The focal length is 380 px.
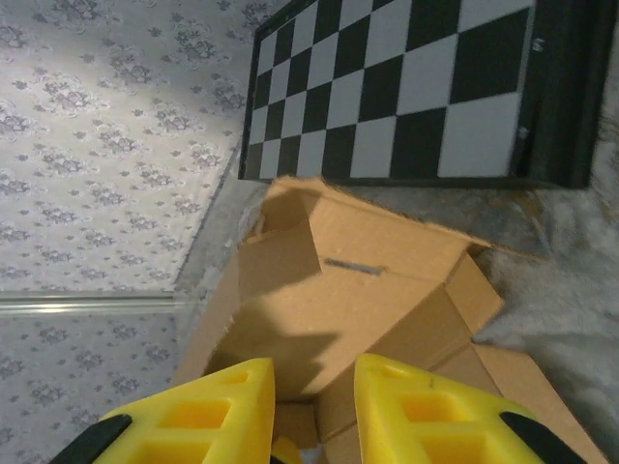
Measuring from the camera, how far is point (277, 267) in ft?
0.563

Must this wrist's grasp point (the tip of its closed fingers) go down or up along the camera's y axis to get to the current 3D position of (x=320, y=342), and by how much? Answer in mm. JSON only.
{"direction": "down", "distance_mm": 46}

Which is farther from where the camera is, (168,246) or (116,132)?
(168,246)

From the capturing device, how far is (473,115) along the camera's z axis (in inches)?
7.62

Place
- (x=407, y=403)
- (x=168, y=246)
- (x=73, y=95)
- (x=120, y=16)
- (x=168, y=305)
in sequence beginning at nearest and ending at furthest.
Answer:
1. (x=407, y=403)
2. (x=120, y=16)
3. (x=73, y=95)
4. (x=168, y=246)
5. (x=168, y=305)

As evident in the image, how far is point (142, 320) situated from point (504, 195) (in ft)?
2.714

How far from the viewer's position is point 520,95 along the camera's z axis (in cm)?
17.3

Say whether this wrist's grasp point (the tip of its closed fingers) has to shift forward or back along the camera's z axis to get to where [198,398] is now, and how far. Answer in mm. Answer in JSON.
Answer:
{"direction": "back", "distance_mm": 22}

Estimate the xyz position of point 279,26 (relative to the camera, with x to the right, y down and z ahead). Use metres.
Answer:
(-0.034, -0.218, 0.398)

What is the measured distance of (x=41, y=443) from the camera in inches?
25.04

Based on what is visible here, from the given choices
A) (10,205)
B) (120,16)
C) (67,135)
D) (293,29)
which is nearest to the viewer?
(293,29)

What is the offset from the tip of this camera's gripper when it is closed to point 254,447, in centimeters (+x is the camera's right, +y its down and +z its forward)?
(-1.1, 0.4, -2.5)

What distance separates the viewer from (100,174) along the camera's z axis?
1.896 feet

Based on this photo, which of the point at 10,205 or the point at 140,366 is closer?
the point at 10,205

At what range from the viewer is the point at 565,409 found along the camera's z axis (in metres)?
0.174

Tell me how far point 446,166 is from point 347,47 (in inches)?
5.68

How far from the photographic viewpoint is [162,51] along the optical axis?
46.3 centimetres

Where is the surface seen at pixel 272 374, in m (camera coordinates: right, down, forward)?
(-0.009, 0.034, 0.091)

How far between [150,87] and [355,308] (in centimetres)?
41.8

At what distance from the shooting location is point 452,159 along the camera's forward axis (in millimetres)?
203

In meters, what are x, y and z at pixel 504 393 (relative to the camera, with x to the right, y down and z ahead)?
(0.106, 0.088, 0.204)

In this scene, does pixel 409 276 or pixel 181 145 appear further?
pixel 181 145

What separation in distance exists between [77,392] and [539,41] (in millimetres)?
855

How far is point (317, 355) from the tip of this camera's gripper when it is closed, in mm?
209

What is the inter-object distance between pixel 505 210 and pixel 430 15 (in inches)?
4.85

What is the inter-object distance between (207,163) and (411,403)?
60.0cm

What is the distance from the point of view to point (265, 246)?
183mm
